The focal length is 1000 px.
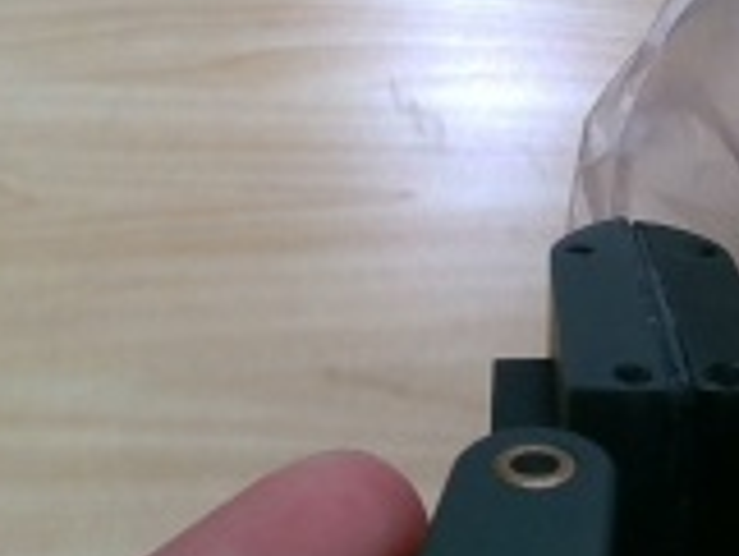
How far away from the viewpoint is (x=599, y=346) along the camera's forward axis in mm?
85

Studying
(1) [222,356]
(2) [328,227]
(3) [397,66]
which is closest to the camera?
(1) [222,356]

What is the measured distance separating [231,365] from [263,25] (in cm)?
13.2

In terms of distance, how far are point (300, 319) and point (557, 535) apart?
172 millimetres

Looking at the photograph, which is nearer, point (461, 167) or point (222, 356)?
point (222, 356)

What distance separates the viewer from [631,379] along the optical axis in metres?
0.081

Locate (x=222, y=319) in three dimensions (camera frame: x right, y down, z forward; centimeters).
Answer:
(-3.2, 0.9, 23.3)

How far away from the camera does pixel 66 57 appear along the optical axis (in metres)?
0.296

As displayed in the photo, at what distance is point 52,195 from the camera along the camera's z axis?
257 millimetres

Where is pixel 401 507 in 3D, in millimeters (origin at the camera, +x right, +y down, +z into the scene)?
(3, 18, 78)

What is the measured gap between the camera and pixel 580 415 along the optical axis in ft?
0.259

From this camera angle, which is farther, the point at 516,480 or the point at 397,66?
the point at 397,66

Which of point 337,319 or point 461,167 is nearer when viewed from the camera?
point 337,319

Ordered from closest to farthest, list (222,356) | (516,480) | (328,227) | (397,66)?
(516,480)
(222,356)
(328,227)
(397,66)

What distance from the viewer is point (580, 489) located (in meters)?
0.068

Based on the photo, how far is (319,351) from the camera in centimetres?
22.8

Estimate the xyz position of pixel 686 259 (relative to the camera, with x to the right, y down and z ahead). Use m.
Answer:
(0.034, -0.002, 0.104)

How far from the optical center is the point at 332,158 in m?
0.272

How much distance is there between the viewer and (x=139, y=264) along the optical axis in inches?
9.56

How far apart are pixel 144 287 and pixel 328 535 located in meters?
0.171

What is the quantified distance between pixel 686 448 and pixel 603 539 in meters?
0.018

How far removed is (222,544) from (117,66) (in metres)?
0.240
